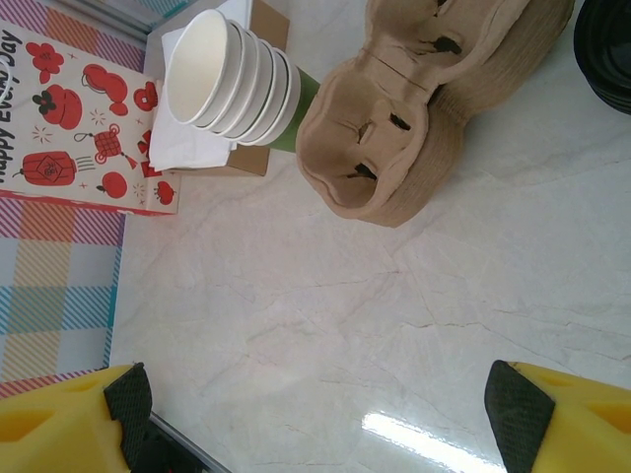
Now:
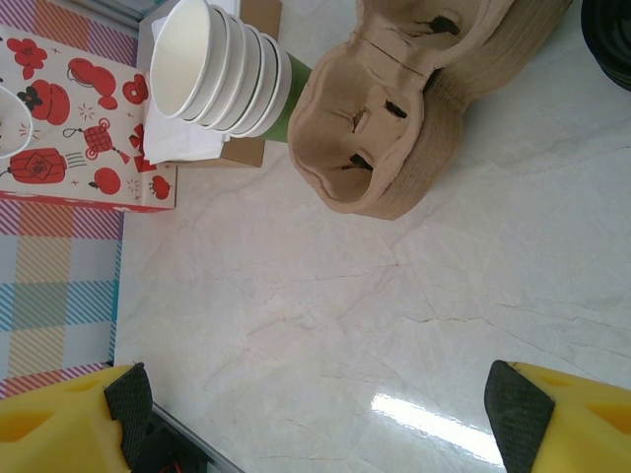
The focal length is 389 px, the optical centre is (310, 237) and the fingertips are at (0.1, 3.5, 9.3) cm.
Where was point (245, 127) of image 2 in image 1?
[255, 135]
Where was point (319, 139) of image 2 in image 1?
[326, 148]
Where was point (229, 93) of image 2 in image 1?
[242, 102]
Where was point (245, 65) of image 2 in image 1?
[258, 77]
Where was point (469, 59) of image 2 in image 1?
[471, 76]
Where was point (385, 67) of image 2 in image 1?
[392, 81]
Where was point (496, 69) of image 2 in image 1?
[495, 87]
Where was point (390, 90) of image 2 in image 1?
[396, 103]
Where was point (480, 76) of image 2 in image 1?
[480, 93]
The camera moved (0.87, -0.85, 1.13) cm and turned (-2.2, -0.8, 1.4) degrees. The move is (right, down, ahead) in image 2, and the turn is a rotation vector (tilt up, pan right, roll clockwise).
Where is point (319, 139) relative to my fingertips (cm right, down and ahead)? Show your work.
Same point in image 1: (326, 148)
Lens distortion: small
Corrected for the turn = (326, 148) rotated by (2.2, 0.8, -1.4) degrees = (329, 132)
Shift in x = 329 − 319 = 10 px
Pixels from centre = 329 − 310 = 19 px
Depth = (focal length × move right − pixels from centre × move ahead) / shift = (389 × 0.87 − 19 × 1.13) / 10 = (338.43 − 21.47) / 10 = 316.96 / 10 = 31.7 cm
Right of the camera = (x − centre x) × depth / focal length = (319 − 310) × 31.7 / 389 = 0.7 cm
Down from the camera = (y − centre y) × depth / focal length = (139 − 237) × 31.7 / 389 = -8.0 cm
From the fingertips = (right, down, depth) − fingertips = (0.7, -8.0, 31.7) − (0.1, 3.5, 9.3) = (0.6, -11.5, 22.4) cm
If I closed now, would that point be between the fingertips? no
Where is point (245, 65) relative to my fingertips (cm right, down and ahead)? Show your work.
Same point in image 1: (258, 77)
Lens distortion: small
Corrected for the turn = (258, 77) rotated by (2.2, 0.8, -1.4) degrees = (259, 61)
Shift in x = 259 − 245 = 14 px
Pixels from centre = 259 − 310 = -51 px
Depth = (focal length × move right − pixels from centre × move ahead) / shift = (389 × 0.87 − (-51) × 1.13) / 14 = (338.43 − (-57.63)) / 14 = 396.06 / 14 = 28.3 cm
Right of the camera ≈ -4.8 cm
Down from the camera ≈ -12.7 cm
From the fingertips = (right, down, depth) − fingertips = (-4.8, -12.7, 28.3) − (0.1, 3.5, 9.3) = (-4.9, -16.2, 19.0) cm
If I closed now, would that point be between the fingertips? no
